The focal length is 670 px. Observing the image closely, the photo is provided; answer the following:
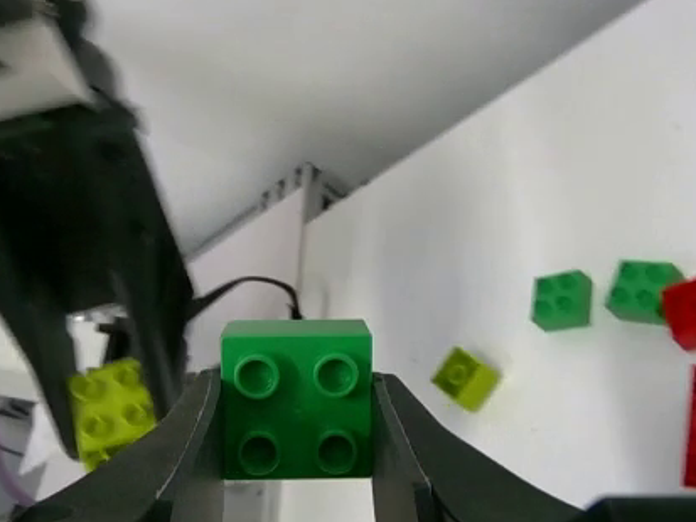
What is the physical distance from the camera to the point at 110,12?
0.662 m

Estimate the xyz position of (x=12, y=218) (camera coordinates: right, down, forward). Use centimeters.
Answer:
(-13.5, -1.7, 26.0)

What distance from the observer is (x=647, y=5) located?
53.2 cm

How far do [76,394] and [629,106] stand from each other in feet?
1.389

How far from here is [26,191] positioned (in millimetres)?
259

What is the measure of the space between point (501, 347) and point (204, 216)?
0.534 m

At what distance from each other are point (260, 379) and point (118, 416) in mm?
150

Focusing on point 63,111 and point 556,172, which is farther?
point 556,172

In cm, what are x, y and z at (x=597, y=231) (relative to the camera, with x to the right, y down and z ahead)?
(16.8, -1.9, 45.6)

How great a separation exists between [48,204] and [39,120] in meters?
0.036

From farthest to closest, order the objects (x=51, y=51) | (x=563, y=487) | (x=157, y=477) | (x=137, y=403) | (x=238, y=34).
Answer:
1. (x=238, y=34)
2. (x=563, y=487)
3. (x=137, y=403)
4. (x=51, y=51)
5. (x=157, y=477)

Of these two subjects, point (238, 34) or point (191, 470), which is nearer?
point (191, 470)

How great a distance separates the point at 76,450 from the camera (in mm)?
255

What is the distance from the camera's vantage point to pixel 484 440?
17.06 inches

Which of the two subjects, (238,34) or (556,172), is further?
(238,34)

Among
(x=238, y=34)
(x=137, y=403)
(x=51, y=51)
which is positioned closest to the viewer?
(x=51, y=51)

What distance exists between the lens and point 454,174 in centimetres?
59.8

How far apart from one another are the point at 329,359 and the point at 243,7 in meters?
0.596

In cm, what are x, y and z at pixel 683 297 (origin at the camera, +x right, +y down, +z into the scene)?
(18.1, 2.0, 36.6)

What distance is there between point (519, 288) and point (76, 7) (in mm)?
333

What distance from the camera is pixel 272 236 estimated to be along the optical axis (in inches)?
30.23

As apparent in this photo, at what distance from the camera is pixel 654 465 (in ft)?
1.152

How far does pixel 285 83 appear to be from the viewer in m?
0.724
